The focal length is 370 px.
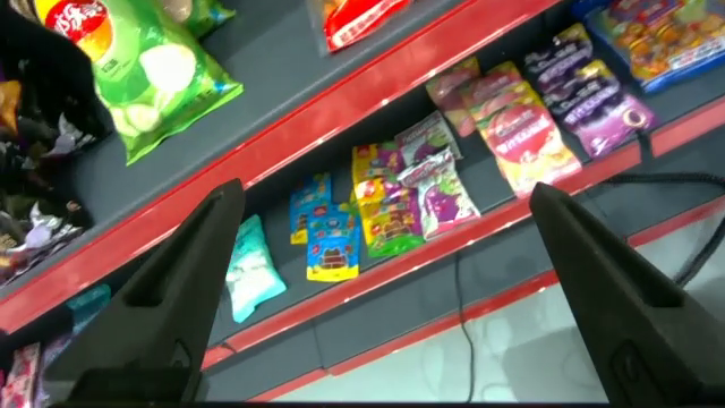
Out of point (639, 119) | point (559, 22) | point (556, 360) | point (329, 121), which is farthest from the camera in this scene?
point (556, 360)

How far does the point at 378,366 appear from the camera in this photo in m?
1.097

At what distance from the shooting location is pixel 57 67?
1.652ft

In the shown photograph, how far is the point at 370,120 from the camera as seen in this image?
79.0cm

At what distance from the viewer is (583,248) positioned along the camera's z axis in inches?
3.91

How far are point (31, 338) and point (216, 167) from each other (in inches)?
44.31

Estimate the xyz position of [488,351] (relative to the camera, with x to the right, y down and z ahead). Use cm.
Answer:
(33.2, 36.5, 99.4)

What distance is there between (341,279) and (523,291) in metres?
0.510

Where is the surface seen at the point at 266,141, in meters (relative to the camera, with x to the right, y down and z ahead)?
(-0.091, -0.068, 0.355)

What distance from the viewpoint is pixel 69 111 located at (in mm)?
494

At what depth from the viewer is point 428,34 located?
31.0cm

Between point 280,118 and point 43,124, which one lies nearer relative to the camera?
point 280,118

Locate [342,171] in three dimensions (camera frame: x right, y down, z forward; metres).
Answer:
(-0.044, -0.090, 0.815)

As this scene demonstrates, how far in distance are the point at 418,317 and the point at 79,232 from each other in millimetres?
786

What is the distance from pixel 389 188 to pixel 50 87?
0.534m

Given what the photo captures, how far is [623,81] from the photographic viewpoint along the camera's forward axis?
0.626 metres

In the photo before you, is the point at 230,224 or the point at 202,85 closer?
the point at 230,224

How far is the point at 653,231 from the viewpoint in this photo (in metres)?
0.884

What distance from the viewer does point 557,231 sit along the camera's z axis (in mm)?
113

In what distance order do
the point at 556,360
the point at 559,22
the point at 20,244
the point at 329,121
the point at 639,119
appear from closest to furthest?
the point at 329,121
the point at 20,244
the point at 639,119
the point at 559,22
the point at 556,360

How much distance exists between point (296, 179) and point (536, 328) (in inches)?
28.01

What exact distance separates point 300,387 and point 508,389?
1.867 feet

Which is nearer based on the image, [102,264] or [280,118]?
[280,118]
